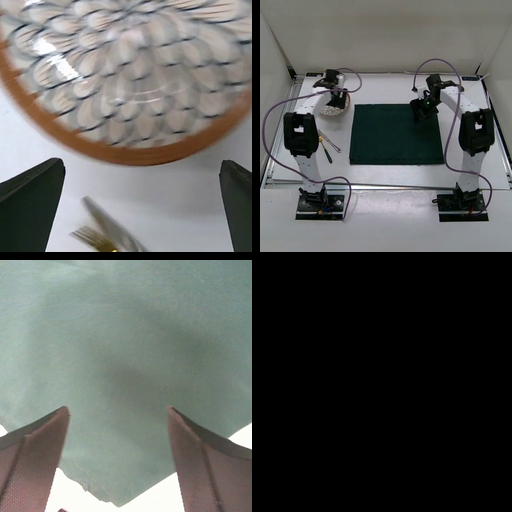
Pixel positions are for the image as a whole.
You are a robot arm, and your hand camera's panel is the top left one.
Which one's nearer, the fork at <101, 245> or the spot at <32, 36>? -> spot at <32, 36>
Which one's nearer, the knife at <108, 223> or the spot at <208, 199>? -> spot at <208, 199>
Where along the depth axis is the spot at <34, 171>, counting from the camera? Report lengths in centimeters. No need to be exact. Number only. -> 12
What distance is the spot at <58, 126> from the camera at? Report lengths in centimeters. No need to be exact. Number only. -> 23
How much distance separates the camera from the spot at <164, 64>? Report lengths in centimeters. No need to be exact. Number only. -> 21
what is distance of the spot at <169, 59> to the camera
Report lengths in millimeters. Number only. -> 203
